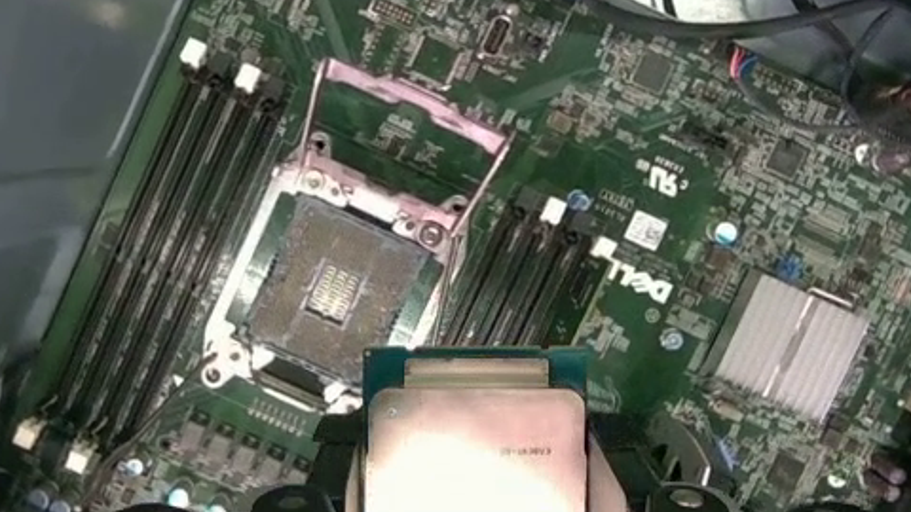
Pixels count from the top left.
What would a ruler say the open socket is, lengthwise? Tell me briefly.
4.9 inches, roughly.

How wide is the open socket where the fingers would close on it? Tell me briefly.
About 3.0 inches.

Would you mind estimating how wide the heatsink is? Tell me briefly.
1.9 inches or so.

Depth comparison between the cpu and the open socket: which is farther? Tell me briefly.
My answer is the open socket.

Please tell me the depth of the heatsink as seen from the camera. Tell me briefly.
I'd say 10.6 inches.

